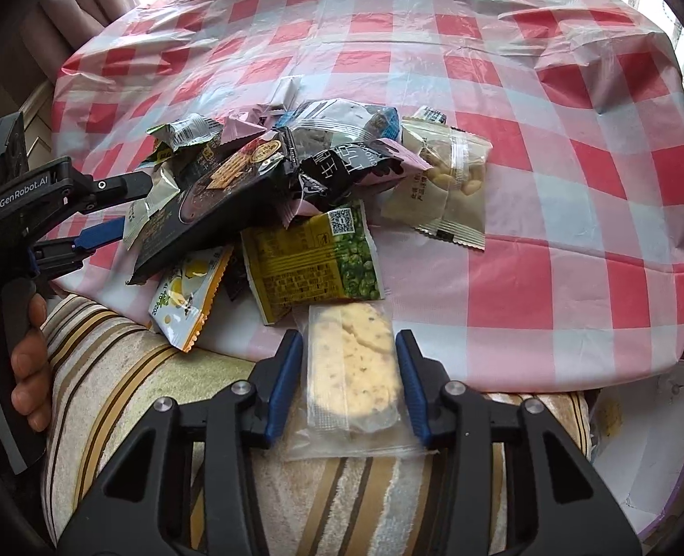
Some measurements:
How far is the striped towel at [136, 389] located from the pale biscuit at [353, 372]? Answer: Somewhere around 10.9 centimetres.
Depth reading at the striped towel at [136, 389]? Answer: 9.9 centimetres.
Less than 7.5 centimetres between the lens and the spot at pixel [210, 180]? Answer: No
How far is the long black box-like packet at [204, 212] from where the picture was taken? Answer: Estimated at 12.0 centimetres.
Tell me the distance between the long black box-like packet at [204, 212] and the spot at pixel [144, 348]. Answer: It's about 9.0 centimetres.
